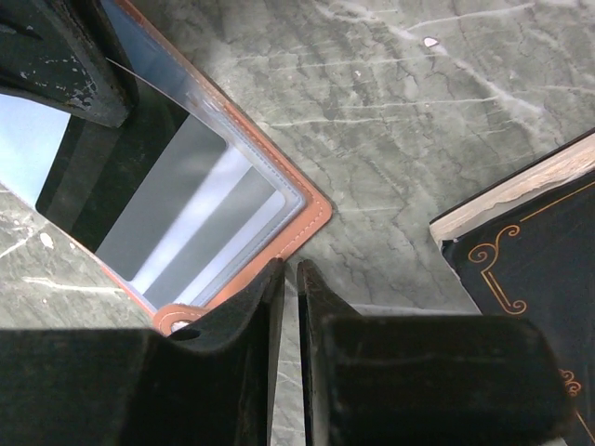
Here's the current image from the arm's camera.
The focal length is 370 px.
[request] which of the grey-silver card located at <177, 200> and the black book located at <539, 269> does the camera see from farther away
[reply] the grey-silver card
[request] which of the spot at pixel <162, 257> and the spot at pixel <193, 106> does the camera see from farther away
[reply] the spot at pixel <162, 257>
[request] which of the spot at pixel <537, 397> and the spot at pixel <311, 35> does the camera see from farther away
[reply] the spot at pixel <311, 35>
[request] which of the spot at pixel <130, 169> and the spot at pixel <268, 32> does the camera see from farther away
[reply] the spot at pixel <130, 169>
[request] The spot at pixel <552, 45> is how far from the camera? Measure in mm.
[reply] 110 mm
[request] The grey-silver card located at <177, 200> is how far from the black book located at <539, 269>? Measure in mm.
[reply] 134 mm
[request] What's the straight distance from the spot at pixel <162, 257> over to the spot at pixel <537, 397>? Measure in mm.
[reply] 155 mm
